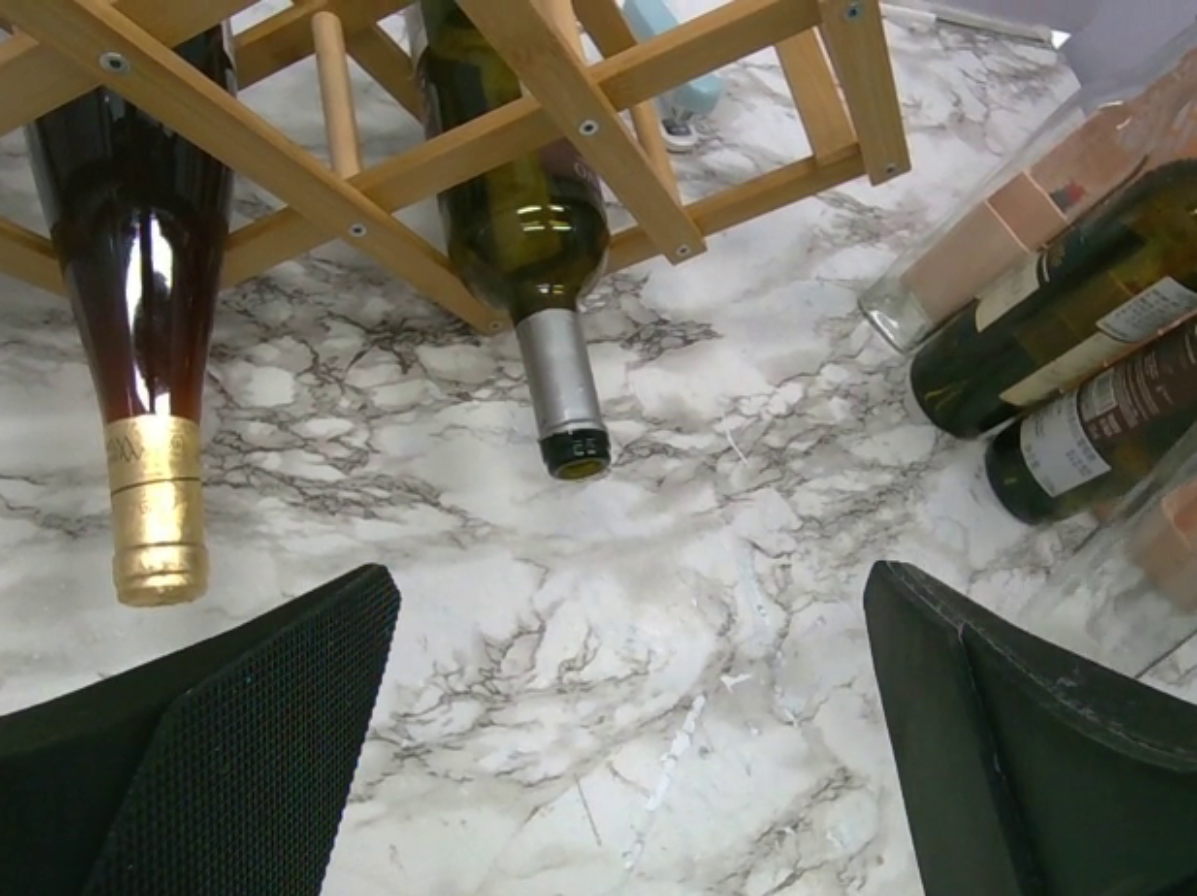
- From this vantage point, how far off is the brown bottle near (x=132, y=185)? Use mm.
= 299
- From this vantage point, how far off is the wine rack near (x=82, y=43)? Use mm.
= 237
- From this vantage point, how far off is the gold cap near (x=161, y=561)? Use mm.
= 280
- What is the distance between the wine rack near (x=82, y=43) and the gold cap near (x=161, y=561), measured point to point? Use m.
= 0.158
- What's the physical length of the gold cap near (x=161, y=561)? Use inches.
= 2.6
